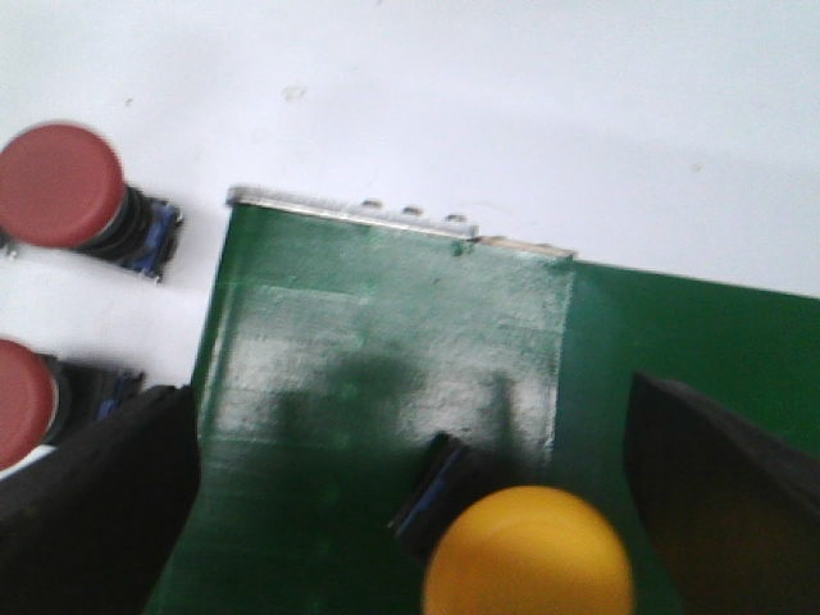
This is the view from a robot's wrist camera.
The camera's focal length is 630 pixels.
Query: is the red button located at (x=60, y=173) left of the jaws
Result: yep
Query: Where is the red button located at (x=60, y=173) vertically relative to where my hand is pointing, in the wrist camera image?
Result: That's 3.5 centimeters up, gripper frame.
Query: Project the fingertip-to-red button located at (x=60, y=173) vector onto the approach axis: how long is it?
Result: The red button located at (x=60, y=173): 9.3 centimeters.
